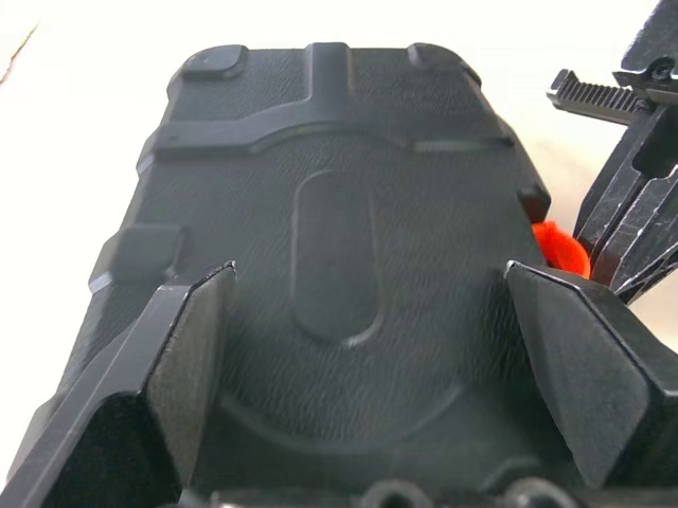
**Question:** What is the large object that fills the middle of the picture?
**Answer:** A black, textured hard case

**Question:** Estimate the camera's range to pixel (357, 58). (in millimeters)
**Answer:** 163 mm.

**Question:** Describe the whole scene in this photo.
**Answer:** A large black case with a textured surface, raised ribs and an oval panel fills the middle of the view, between two dark gripper fingers at the bottom. At the right is a black mechanical part with a toothed strip, and a bit of bright orange-red shows beside it. The background is pale and overexposed.

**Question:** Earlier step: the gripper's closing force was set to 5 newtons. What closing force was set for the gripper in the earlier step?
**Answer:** 5 newtons

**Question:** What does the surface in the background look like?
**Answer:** It is a very bright, pale surface, nearly white with a slightly beige tint at the right.

